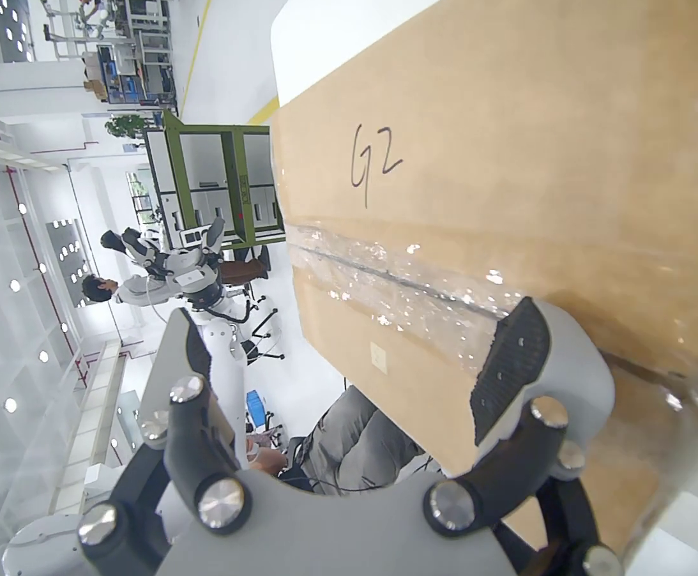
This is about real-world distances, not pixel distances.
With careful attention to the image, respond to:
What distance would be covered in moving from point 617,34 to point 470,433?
168 mm

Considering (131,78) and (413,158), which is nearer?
(413,158)

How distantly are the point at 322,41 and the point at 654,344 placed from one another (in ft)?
1.871

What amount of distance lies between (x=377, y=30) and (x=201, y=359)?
1.423 ft

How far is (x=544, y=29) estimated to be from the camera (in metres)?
0.086

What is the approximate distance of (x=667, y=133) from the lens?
68 millimetres

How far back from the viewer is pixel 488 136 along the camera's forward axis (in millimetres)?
111

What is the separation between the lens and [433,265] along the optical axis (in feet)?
0.475

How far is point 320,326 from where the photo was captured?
0.305 m

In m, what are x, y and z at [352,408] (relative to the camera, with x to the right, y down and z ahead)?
(0.009, 0.400, 0.990)

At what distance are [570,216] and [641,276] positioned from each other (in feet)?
0.087

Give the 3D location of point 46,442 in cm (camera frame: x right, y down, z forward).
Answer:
(-441.3, 225.2, 408.2)

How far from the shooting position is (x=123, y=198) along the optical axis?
5354mm

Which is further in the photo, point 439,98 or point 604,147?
point 439,98

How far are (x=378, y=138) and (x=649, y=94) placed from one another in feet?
0.377

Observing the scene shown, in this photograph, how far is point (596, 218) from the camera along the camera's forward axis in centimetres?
8.7

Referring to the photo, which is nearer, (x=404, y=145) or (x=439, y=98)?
(x=439, y=98)

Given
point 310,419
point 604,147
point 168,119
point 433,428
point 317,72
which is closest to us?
point 604,147

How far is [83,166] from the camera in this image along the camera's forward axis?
5050 millimetres

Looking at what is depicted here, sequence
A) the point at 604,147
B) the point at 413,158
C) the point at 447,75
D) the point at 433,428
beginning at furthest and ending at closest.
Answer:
1. the point at 433,428
2. the point at 413,158
3. the point at 447,75
4. the point at 604,147

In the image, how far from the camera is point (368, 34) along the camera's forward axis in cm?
37.5

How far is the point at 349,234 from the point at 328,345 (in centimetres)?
13.3

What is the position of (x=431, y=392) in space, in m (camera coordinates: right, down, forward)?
(0.048, 0.062, 0.176)
